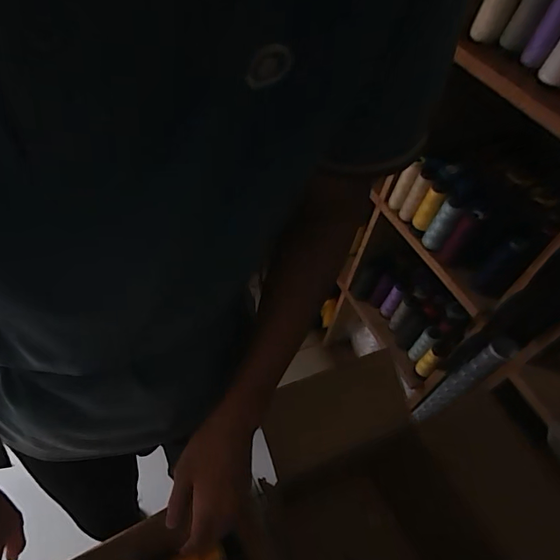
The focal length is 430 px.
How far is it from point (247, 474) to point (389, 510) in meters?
0.451

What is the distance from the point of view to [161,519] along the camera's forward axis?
1.399 feet

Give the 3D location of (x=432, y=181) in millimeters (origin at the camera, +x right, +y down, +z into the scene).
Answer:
(276, -175, 856)

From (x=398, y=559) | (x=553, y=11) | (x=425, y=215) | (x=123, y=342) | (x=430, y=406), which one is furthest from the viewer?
(x=430, y=406)

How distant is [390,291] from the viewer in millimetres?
1111

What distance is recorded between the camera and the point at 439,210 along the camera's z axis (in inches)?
33.32

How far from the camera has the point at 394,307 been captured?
1.101 meters

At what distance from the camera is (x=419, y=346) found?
103.7cm

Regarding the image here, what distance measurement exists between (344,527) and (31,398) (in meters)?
0.663

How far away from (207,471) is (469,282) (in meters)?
0.645

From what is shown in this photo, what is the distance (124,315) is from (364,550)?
677 mm

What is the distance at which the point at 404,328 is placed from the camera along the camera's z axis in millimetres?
1073

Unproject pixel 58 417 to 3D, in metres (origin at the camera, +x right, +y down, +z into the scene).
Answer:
(-0.207, 0.129, 0.370)

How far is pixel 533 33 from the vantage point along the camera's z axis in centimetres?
66.7

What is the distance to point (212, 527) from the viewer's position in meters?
0.387

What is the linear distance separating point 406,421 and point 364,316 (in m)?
0.416

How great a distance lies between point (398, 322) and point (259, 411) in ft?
2.451

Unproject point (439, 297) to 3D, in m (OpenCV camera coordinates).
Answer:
(0.382, 0.052, 1.093)

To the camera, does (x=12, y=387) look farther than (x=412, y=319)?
No

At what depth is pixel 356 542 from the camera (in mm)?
759

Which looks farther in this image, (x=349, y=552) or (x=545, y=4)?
(x=349, y=552)

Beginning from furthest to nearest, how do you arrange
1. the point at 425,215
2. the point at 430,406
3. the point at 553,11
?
the point at 430,406
the point at 425,215
the point at 553,11
